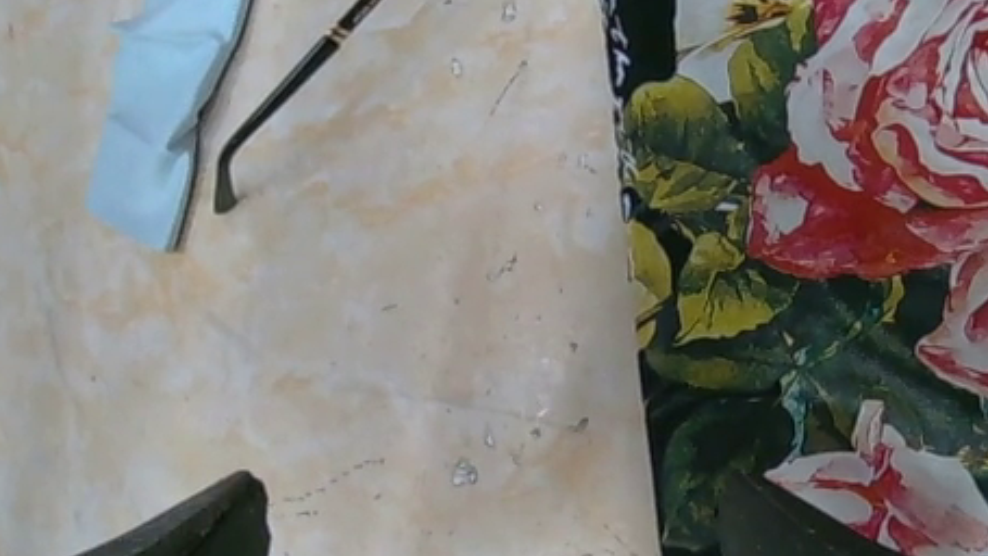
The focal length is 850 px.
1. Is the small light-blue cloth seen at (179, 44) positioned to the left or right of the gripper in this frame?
Left
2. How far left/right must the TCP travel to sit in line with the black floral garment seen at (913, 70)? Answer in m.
0.088 meters to the right
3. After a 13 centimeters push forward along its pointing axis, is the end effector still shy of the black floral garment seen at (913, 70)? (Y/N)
N
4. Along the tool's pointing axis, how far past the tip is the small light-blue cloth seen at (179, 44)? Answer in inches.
Roughly 9.1 inches
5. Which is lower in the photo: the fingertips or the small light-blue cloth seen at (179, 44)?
The fingertips
